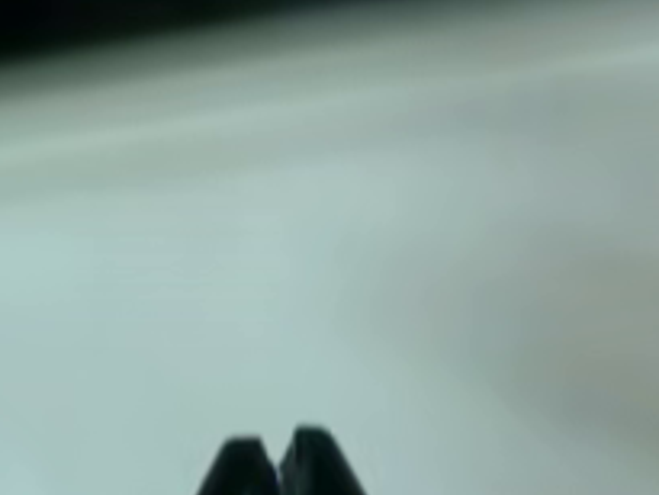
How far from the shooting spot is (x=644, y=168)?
434mm

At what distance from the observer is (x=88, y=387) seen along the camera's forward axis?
0.531 metres

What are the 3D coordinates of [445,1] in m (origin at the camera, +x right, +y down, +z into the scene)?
(0.047, -0.101, 0.421)

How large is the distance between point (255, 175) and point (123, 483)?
0.243 m

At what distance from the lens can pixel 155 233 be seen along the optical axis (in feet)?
1.492

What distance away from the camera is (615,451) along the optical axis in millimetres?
576

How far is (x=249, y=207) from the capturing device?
1.459ft

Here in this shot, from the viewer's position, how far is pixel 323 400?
1.776 ft

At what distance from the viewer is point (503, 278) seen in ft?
1.570

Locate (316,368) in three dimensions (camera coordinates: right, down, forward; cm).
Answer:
(-0.7, 5.8, 52.2)

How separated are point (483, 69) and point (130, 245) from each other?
17.3cm

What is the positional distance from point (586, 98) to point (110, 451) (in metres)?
0.321

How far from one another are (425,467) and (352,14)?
270 millimetres

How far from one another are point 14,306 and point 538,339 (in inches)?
9.77

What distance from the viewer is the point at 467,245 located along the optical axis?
18.23 inches

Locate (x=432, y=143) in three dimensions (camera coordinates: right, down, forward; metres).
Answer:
(0.041, -0.043, 0.422)

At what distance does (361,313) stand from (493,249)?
7.1 cm

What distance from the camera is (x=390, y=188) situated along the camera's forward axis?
43.9 centimetres
